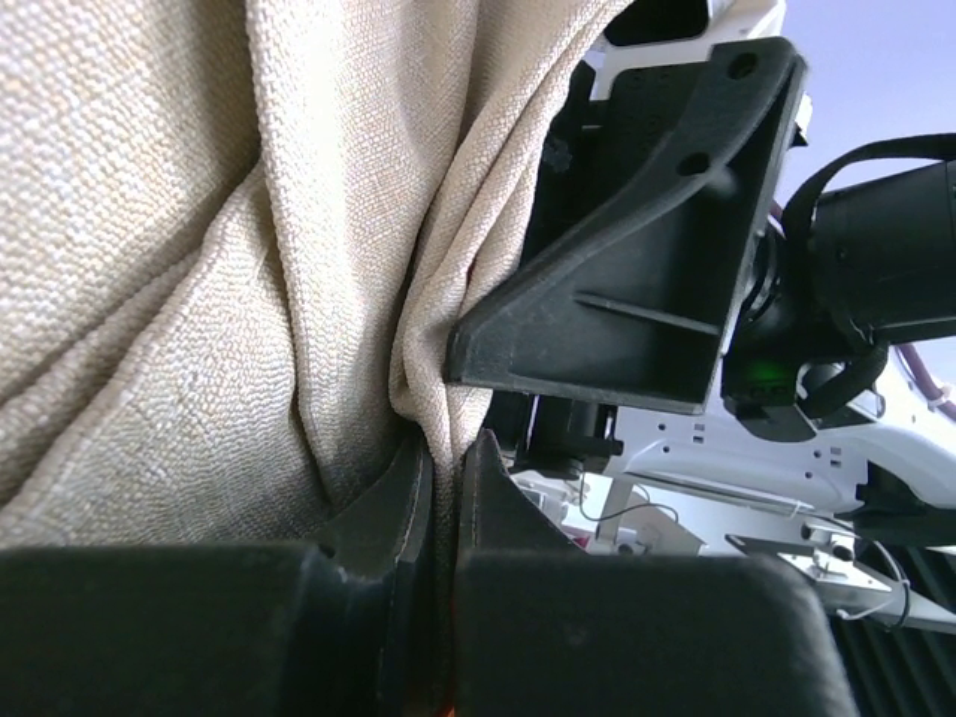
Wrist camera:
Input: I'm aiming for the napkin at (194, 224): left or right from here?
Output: The answer is left.
